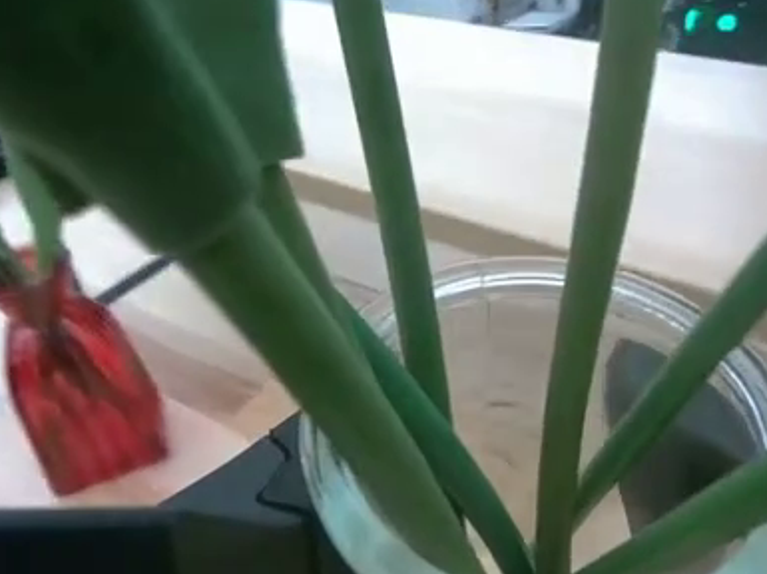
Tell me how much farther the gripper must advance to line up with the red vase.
approximately 0.147 m

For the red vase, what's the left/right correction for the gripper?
left by 0.170 m

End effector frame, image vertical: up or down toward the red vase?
down

